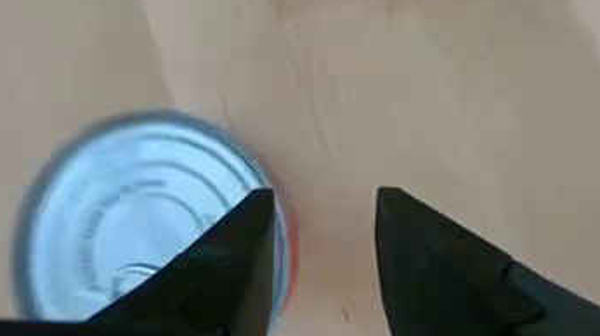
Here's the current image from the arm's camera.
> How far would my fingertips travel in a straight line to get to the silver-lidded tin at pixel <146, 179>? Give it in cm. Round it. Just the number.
6
